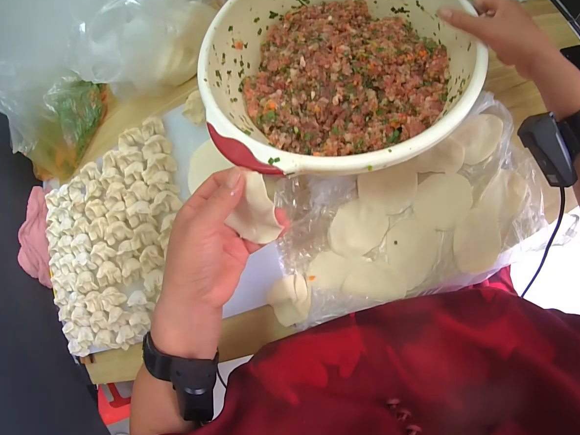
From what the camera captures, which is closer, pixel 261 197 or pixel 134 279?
pixel 261 197

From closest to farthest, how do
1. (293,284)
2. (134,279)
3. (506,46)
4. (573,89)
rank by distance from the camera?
(573,89) < (506,46) < (293,284) < (134,279)

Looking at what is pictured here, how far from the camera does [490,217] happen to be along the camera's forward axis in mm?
291

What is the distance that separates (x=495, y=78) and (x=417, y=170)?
0.188m

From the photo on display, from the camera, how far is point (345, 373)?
0.695 feet

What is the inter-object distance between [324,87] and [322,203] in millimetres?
141

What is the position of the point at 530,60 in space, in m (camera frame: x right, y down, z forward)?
(0.206, -0.141, 0.176)

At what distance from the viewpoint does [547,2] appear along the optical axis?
0.931 ft

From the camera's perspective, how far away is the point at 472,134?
1.009ft

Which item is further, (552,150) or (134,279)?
(134,279)

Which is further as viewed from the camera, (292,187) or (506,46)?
(292,187)

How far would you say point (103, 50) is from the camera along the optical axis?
1.039 feet

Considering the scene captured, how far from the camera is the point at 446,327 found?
207 mm

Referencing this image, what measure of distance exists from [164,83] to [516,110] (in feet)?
1.728

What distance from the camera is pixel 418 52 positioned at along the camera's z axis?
0.991ft

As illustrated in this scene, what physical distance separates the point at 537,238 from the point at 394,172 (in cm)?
19.9

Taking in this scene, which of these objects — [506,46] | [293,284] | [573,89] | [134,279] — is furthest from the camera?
[134,279]

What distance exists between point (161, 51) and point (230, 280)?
341 mm

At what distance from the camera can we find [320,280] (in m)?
0.347

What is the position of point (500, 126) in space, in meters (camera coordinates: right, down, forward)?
(0.256, -0.113, 0.294)

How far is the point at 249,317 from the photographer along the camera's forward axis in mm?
353

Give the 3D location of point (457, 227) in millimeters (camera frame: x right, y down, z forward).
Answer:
(188, 13, 304)

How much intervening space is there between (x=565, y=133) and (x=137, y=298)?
53.3 cm
